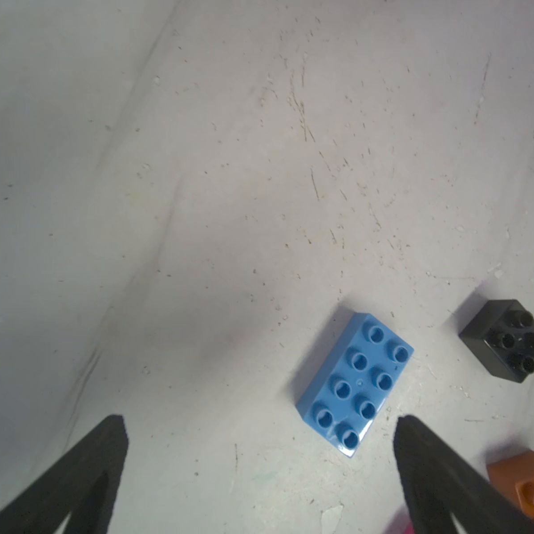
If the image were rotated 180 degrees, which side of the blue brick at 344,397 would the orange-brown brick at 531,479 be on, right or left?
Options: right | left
left
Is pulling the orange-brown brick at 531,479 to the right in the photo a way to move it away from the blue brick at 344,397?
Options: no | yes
yes
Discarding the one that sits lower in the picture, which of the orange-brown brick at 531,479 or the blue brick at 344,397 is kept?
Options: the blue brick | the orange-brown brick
the blue brick
